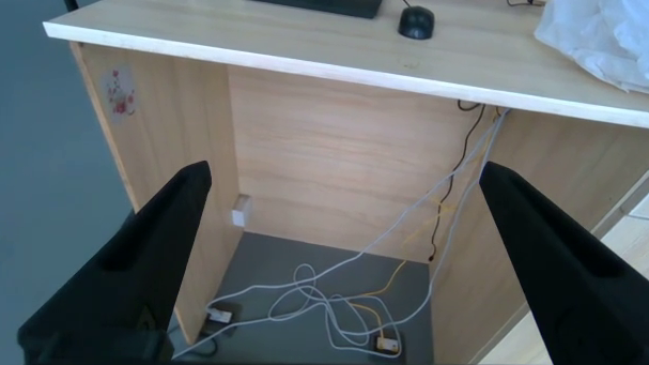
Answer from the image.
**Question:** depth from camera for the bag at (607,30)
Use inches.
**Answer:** Roughly 16.1 inches.

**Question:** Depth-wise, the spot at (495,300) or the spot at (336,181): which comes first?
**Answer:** The spot at (495,300), by the look of it.

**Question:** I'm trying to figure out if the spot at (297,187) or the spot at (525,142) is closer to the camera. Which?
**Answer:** Going with the spot at (525,142).

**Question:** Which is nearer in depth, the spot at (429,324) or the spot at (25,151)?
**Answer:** The nearer one is the spot at (429,324).

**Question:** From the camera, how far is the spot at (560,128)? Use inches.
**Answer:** 26.4 inches from the camera.

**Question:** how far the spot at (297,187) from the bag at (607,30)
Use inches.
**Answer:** Looks like 36.4 inches.

